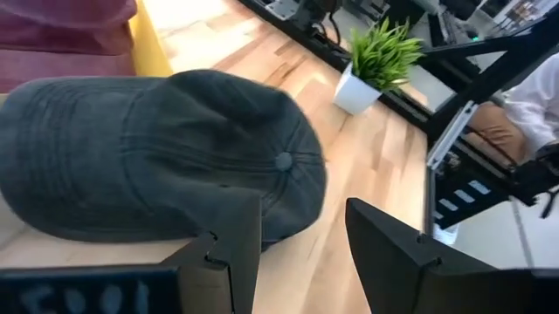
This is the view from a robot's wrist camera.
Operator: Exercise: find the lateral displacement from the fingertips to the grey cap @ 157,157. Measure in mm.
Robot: For the grey cap @ 157,157: 101 millimetres to the left.
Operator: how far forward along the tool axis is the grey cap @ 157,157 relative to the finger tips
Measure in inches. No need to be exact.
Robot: Still 4 inches.
